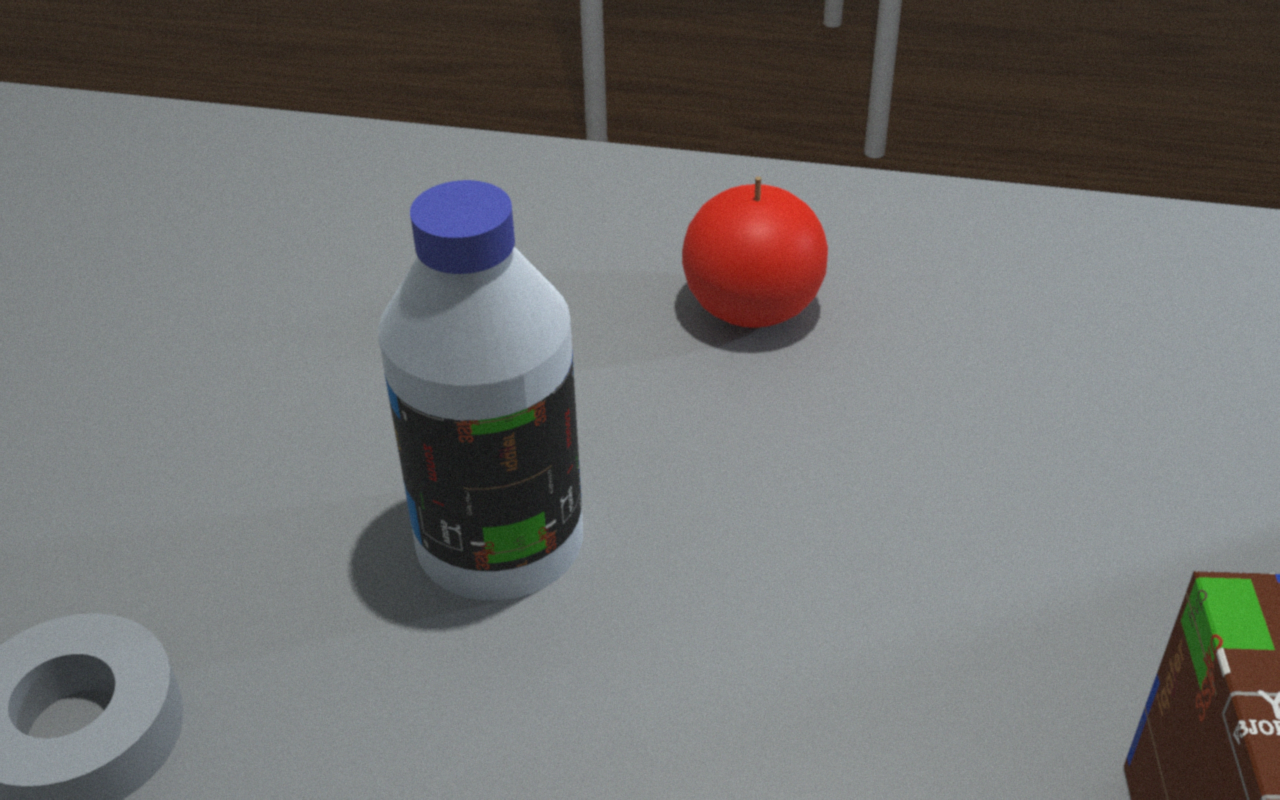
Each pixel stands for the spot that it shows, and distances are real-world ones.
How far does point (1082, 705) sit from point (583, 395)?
0.733 ft

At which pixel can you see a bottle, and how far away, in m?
[483,401], 0.435 m

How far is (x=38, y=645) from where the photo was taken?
18.08 inches

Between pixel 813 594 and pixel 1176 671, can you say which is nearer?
pixel 1176 671

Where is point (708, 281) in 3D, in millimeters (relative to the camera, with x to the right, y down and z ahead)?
(27, -48, 577)

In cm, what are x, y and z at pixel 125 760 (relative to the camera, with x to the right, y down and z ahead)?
(-15.4, 10.8, 43.1)

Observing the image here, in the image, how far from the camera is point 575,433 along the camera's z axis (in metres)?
0.48

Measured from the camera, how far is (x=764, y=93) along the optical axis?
209.8 cm

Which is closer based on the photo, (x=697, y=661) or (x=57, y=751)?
(x=57, y=751)

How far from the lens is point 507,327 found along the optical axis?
430mm

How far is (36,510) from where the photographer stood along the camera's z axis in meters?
0.53

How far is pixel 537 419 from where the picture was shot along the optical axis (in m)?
0.45

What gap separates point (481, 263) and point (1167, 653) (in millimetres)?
224

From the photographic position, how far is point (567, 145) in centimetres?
71.4

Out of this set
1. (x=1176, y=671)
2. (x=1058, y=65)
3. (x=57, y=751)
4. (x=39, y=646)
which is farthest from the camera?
(x=1058, y=65)

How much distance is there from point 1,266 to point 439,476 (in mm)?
303

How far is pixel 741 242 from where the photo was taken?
1.860ft

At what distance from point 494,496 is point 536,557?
3.6cm
